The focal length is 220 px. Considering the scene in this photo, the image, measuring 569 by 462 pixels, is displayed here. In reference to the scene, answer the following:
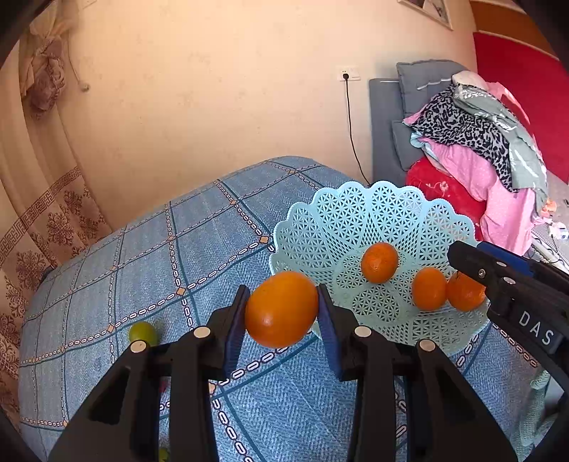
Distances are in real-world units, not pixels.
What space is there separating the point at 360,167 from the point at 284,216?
1.33 meters

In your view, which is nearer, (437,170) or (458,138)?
(458,138)

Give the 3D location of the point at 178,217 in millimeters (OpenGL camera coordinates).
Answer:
(-203, 27, -387)

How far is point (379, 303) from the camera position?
7.23 inches

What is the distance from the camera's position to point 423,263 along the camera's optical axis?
0.680 feet

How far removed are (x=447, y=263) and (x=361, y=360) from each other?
190mm

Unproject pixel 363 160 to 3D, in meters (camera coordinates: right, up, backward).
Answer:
(0.560, 0.501, -1.424)

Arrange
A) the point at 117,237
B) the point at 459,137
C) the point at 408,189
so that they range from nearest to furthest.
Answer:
the point at 408,189
the point at 117,237
the point at 459,137

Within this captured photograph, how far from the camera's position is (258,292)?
103 millimetres

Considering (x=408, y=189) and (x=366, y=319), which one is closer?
(x=366, y=319)

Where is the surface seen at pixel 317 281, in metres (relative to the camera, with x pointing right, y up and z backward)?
(0.032, -0.049, -0.208)

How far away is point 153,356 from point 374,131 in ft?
5.14

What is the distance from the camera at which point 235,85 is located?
856 millimetres

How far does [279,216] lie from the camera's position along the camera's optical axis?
0.31 metres

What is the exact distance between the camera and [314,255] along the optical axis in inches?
8.98

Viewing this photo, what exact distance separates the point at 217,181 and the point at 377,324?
0.43 meters

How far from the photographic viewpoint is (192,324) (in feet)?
0.68

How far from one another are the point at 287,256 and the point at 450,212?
19.1 cm

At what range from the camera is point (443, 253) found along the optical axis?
0.20 meters

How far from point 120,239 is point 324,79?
1224 millimetres

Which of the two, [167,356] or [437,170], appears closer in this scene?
[167,356]

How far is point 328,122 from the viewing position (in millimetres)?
1164

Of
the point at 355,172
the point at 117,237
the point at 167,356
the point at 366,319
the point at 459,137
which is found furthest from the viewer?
the point at 355,172
